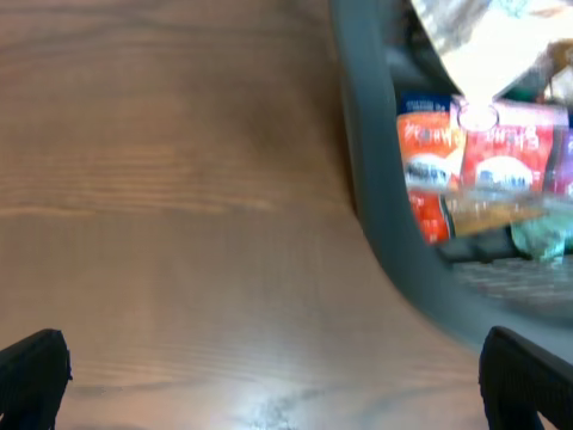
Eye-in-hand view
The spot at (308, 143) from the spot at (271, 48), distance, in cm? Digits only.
12.9

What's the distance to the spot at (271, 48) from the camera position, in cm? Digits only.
46.5

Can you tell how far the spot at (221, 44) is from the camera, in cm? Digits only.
46.7

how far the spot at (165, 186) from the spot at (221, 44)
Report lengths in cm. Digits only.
18.8

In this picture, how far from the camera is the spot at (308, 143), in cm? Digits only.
44.5

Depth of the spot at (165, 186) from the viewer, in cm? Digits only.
43.9

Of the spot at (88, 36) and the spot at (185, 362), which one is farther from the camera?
spot at (88, 36)

